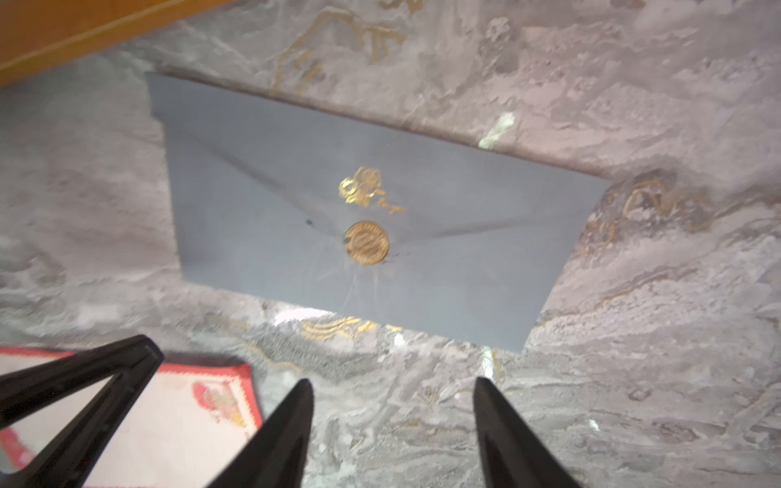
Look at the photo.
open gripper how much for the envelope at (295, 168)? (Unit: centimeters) around 10.7 cm
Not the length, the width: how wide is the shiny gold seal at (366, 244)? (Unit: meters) around 0.026 m
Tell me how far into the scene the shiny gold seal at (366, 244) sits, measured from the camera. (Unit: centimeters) around 15.4 cm
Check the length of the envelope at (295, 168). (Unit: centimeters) around 22.0 cm
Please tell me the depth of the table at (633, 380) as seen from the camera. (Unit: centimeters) around 18.5 cm
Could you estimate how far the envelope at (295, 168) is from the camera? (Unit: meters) around 0.140 m
